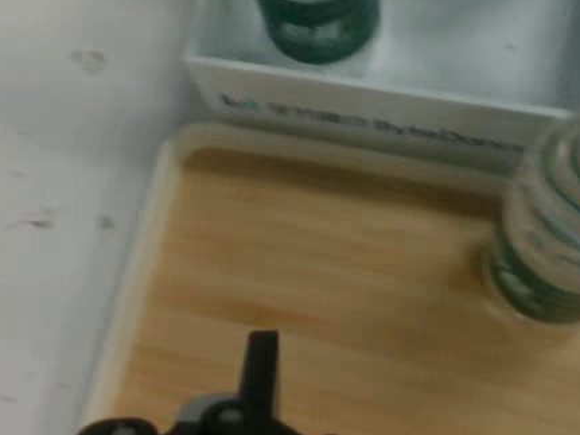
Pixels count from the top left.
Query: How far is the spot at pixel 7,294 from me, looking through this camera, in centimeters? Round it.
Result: 44 centimeters
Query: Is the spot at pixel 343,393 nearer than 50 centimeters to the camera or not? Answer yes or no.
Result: Yes
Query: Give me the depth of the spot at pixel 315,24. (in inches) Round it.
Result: 14 inches
